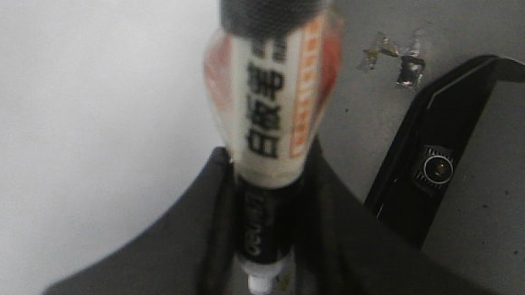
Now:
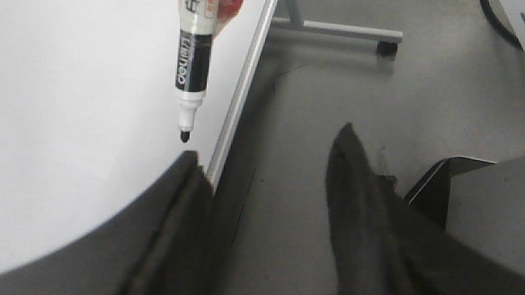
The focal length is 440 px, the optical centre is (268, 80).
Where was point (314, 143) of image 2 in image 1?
[347, 5]
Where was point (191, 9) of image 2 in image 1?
moved
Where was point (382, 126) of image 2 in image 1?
[428, 4]
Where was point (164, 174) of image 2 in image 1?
on the gripper
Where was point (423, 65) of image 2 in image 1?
out of view
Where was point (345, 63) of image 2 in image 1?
out of view
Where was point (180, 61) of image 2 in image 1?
moved
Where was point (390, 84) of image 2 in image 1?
out of view
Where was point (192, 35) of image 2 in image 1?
moved
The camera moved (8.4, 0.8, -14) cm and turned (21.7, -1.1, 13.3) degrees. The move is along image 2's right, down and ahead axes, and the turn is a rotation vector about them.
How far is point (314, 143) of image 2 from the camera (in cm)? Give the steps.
Same point in image 1: (347, 5)
Lens distortion: small
With the camera's turn undone = (347, 5) rotated by (-21.7, 1.1, -13.3) degrees = (356, 155)
Shift in x = 356 - 314 = 42 px
Pixels from centre = 356 - 268 = 88 px
Depth = (focal length * move right - pixels from centre * move ahead) / shift = (440 * 8.4 - 88 * (-14)) / 42 = (3696 - (-1232)) / 42 = 4928 / 42 = 117.3 cm
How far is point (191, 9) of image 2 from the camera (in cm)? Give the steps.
Same point in image 1: it moved, so can't triangulate
Estimated depth: about 17.7 cm
